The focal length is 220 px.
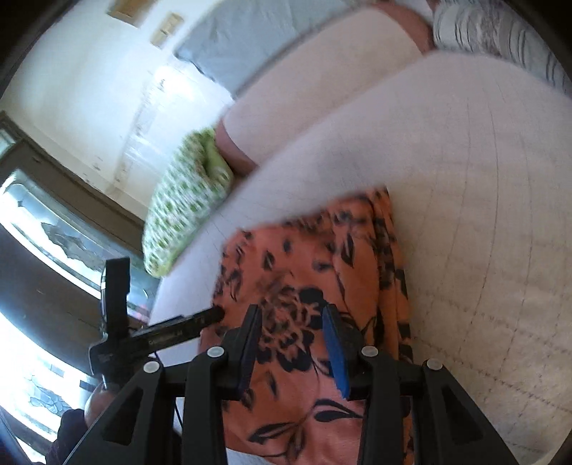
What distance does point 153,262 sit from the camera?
736 mm

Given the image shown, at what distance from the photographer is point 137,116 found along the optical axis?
75.3cm

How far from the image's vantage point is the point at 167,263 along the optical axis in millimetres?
759

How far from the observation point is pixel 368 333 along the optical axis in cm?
11.8

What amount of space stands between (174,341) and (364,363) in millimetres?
183

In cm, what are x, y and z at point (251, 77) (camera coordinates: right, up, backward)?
(-12.9, 59.2, -56.3)

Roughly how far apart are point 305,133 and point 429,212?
466mm

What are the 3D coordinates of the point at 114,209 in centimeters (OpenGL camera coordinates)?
(-113.0, 26.7, -106.3)

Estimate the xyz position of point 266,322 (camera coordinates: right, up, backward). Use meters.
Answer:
(-0.019, -0.059, -0.172)

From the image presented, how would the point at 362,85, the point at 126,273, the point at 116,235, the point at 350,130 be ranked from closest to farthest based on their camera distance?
the point at 126,273, the point at 350,130, the point at 362,85, the point at 116,235

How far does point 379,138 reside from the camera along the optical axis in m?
0.287

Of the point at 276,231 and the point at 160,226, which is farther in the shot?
the point at 160,226

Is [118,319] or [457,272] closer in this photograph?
[457,272]

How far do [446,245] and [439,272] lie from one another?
2.6 centimetres

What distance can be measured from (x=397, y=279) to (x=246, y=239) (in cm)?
20.1

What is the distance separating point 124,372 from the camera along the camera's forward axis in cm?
13.7

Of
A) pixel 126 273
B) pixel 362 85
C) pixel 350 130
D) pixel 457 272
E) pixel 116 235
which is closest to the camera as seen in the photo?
pixel 457 272

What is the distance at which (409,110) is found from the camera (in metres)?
0.266

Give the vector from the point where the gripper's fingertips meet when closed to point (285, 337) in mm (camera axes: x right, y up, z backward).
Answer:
(-4, -26, -20)

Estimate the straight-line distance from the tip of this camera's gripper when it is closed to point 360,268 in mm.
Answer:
56

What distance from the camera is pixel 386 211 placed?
7.06 inches

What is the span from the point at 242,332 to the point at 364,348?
53mm

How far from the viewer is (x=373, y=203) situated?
18.2cm

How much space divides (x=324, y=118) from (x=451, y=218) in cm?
47.5

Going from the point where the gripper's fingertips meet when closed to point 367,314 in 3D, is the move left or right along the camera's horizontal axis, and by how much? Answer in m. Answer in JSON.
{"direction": "right", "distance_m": 0.047}

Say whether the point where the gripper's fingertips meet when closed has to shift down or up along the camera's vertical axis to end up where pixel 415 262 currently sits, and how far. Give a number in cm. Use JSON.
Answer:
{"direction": "up", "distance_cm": 2.7}

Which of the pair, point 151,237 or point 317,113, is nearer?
point 317,113
